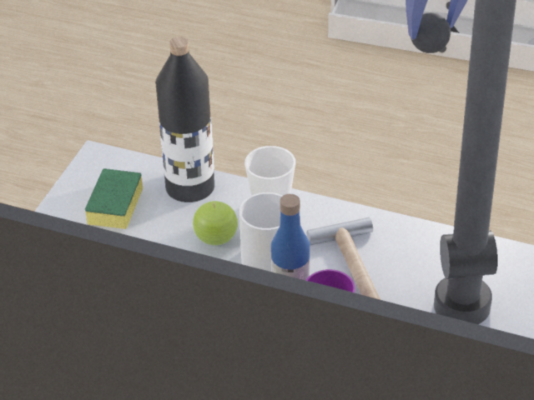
Input: Teleop here, how wide is the ball @ (432, 33) so I can set the jaws? [m] Reply in plain English.
Output: The ball @ (432, 33) is roughly 0.05 metres across.
Input: Tell me how wide the bottle @ (185, 125) is. [m] Reply in plain English.
Output: In reality, the bottle @ (185, 125) is 0.09 metres wide.
Input: Distance of the ball @ (432, 33) relative to the sponge @ (113, 198)? [m] Reply in plain English.
Output: From the sponge @ (113, 198) to the ball @ (432, 33) it is 0.61 metres.
